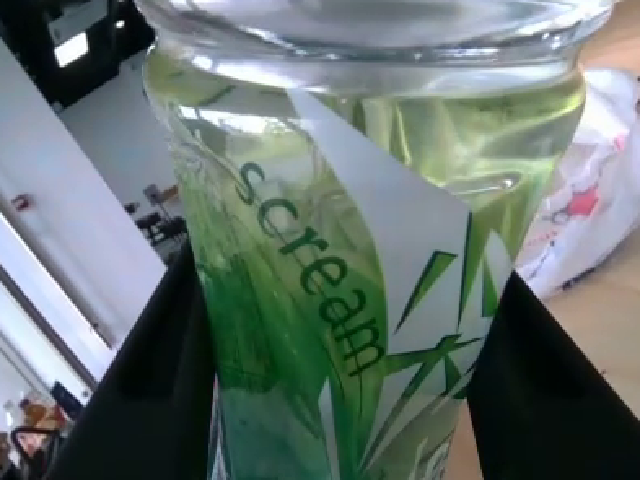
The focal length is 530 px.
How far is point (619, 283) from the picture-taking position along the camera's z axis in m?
0.42

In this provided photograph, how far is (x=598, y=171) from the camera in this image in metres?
0.44

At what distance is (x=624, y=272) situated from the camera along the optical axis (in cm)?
43.3

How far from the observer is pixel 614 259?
1.486ft

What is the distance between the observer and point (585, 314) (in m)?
0.42

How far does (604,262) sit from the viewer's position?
1.494ft

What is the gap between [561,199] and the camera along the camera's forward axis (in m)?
0.43

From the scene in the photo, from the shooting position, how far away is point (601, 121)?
1.449 feet
